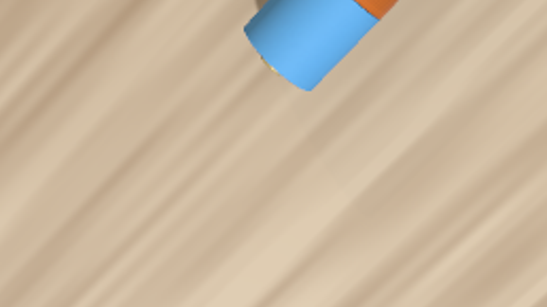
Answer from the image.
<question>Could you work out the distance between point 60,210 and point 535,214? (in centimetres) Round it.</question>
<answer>about 8 cm</answer>
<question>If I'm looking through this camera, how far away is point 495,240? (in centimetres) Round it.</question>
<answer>about 19 cm</answer>
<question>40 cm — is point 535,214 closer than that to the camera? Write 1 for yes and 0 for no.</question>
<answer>1</answer>
